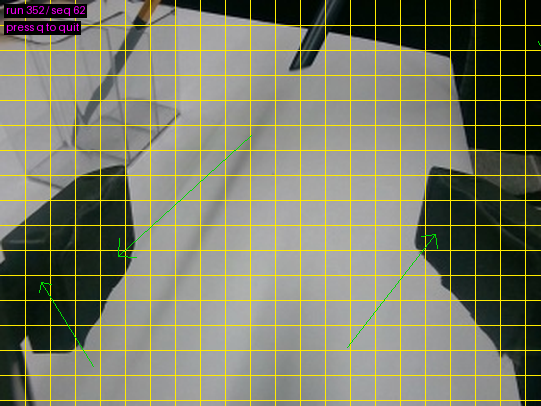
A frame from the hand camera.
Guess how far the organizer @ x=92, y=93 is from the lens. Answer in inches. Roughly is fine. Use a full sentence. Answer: As far as I can tell, the organizer @ x=92, y=93 is 8in from the camera.
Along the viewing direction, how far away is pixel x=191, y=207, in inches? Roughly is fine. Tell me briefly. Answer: The camera's distance to pixel x=191, y=207 comes out to 10in.
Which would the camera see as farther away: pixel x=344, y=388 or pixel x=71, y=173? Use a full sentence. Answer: Of the two, pixel x=344, y=388 and pixel x=71, y=173, the farther is pixel x=71, y=173.
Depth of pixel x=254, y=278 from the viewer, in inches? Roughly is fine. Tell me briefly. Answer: The scene depth at pixel x=254, y=278 is 8in.
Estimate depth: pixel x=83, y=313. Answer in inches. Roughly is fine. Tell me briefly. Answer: Measured from the camera, pixel x=83, y=313 is 3in away.
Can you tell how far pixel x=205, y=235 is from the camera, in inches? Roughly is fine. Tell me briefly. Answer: Pixel x=205, y=235 lies at roughly 9in from the camera.
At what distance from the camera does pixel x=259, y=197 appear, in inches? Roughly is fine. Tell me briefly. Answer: The picture puts pixel x=259, y=197 at a depth of 10in.
